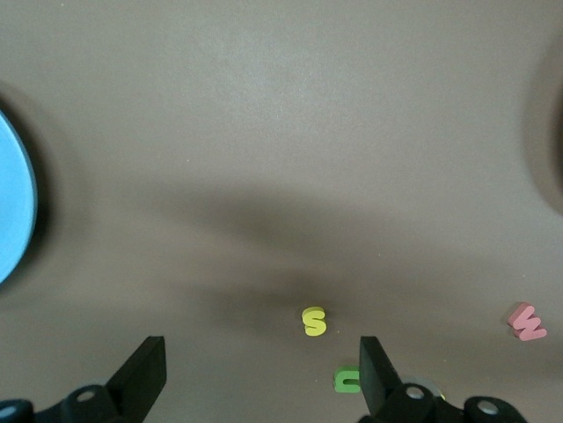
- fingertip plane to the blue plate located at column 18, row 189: 4 in
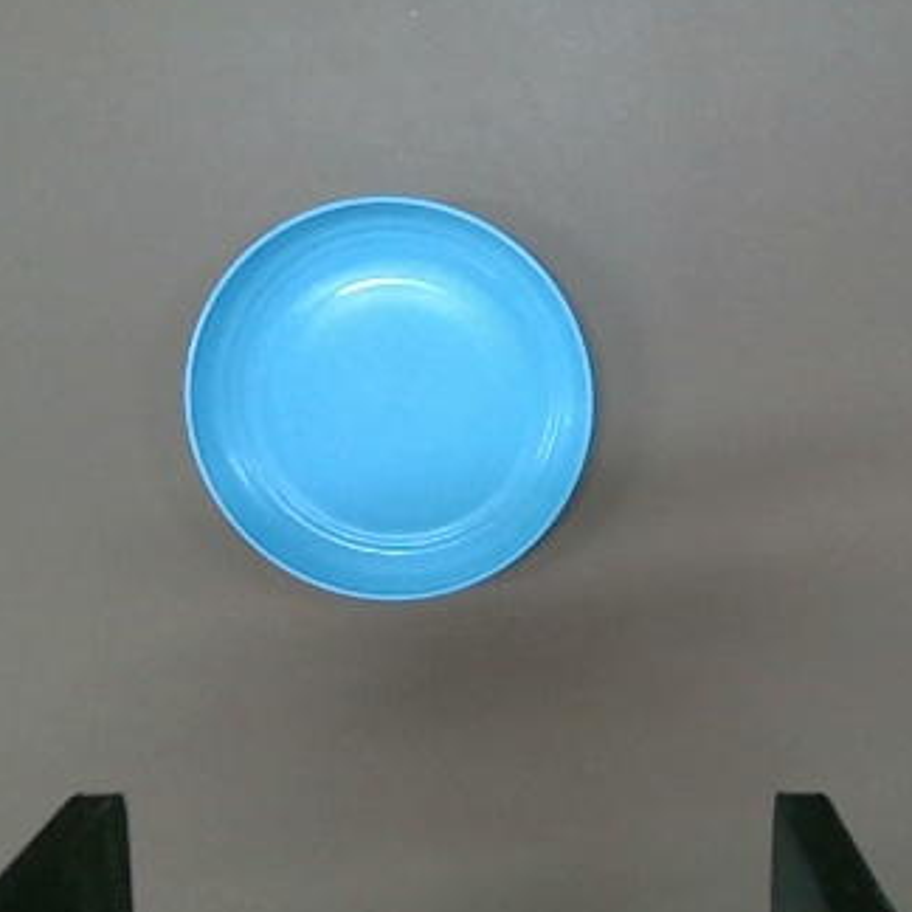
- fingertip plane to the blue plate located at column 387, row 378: 15 in
